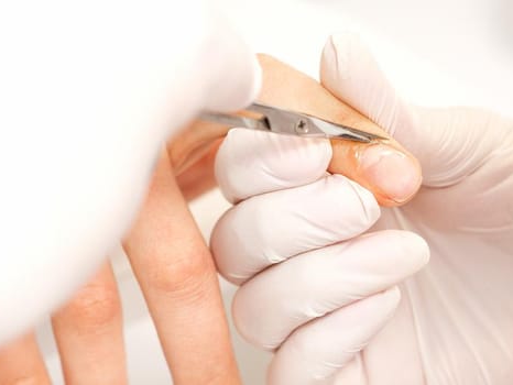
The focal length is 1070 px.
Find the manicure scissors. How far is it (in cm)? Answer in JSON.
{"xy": [290, 123], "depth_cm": 27.0}
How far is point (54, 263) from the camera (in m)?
0.21
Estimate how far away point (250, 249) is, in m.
0.32
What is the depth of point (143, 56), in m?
0.22
